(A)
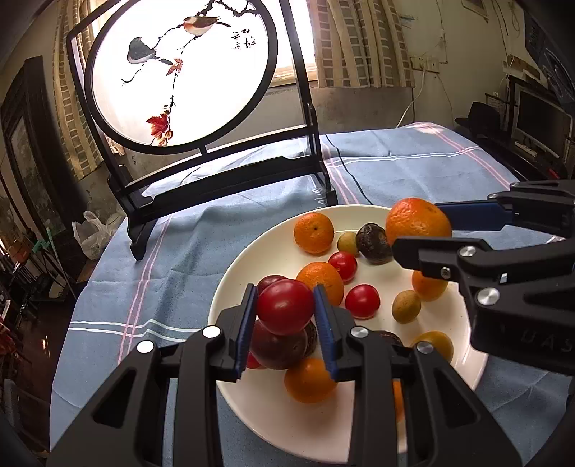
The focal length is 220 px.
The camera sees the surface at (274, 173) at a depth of 347 millimeters.
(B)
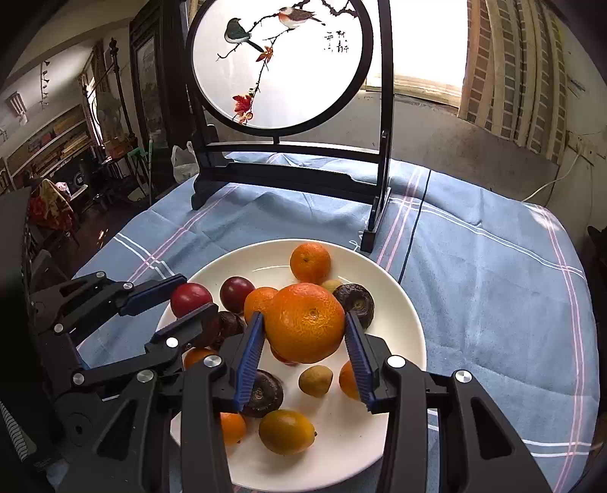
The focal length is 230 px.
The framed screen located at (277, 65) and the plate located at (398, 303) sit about 339 millimeters from each other.
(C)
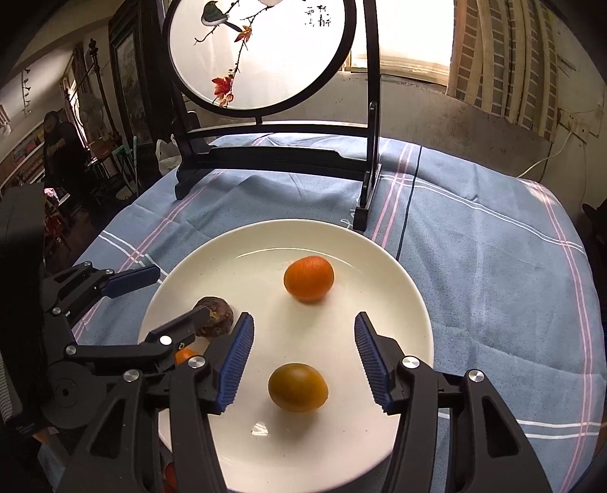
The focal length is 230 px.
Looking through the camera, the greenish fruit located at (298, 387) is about 134 millimeters away.
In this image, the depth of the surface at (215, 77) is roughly 253 millimeters.
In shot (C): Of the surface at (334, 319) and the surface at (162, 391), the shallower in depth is the surface at (162, 391).
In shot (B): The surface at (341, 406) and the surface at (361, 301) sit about 97 millimeters from each other.
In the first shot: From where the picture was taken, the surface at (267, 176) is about 348 millimeters away.
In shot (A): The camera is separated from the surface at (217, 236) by 318 millimeters.
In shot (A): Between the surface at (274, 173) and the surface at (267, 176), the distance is 13 millimeters.
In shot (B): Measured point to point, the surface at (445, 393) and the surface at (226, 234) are 342 millimeters apart.
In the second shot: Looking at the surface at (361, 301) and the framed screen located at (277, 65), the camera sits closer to the surface at (361, 301).
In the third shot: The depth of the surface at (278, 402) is 134 millimeters.
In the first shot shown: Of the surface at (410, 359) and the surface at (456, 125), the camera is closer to the surface at (410, 359).
